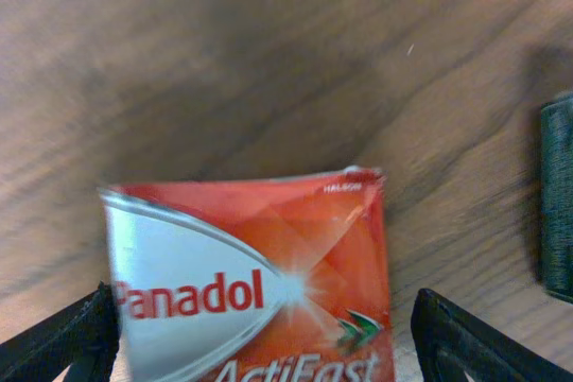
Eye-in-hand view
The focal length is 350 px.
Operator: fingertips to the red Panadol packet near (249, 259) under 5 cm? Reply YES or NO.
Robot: YES.
